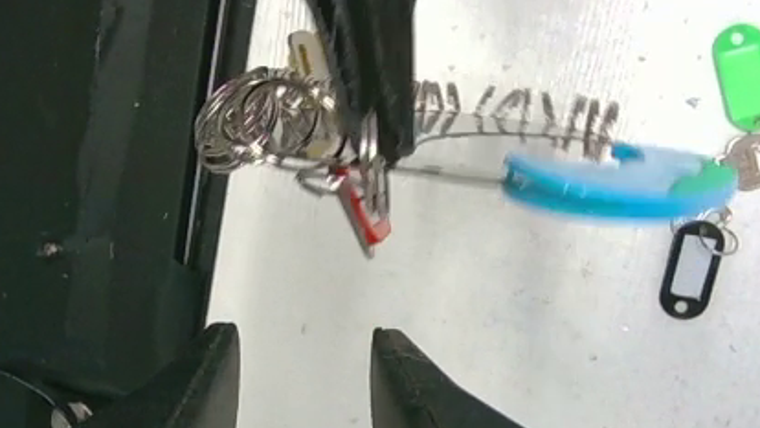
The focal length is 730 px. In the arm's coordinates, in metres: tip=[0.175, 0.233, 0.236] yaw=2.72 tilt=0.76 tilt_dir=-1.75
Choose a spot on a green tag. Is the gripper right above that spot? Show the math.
Green tag: pixel (744, 65)
Spot straight below the gripper: (411, 231)
Error right in the picture ≈ 0.152 m
Error up in the picture ≈ 0.080 m
Picture right, in the arm's axes = (cos(yaw), sin(yaw)) = (cos(2.72), sin(2.72)) = (-0.912, 0.409)
Picture up, in the arm's axes = (-sin(yaw), cos(yaw)) = (-0.409, -0.912)
Move = error right · picture right + error up · picture up = 0.152 · (-0.912, 0.409) + 0.080 · (-0.409, -0.912) = (-0.171, -0.011) m
Target = tip + move = (0.175, 0.233) + (-0.171, -0.011) = (0.004, 0.222) m
Distance to move = √((-0.171)² + (-0.011)²) = 0.171 m
Lined up (within 0.02 m)? 0.171 ≥ 0.02, so no
